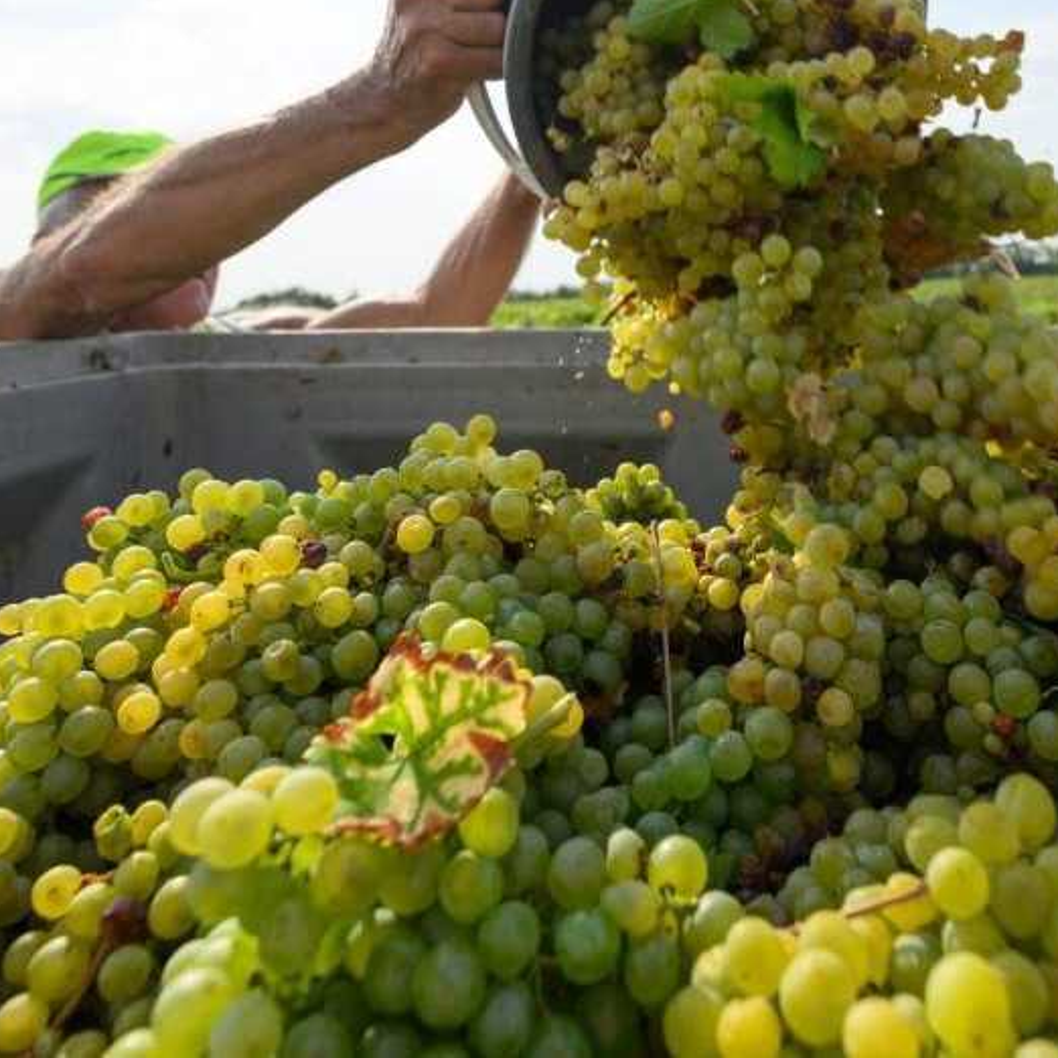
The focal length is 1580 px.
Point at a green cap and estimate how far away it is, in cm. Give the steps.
Location: (98, 159)
Opposite edges: (41, 183), (167, 136)
Size in pixels = sqrt((167 - 41)^2 + (183 - 136)^2) = 134 px
Actual size ≈ 16.9 cm
Distance from the camera = focal length * actual size / size in pixels = 1580 * 16.9 / 134 = 199.3 cm
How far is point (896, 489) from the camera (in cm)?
76.6
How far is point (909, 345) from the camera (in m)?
0.795
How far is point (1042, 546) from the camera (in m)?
0.730
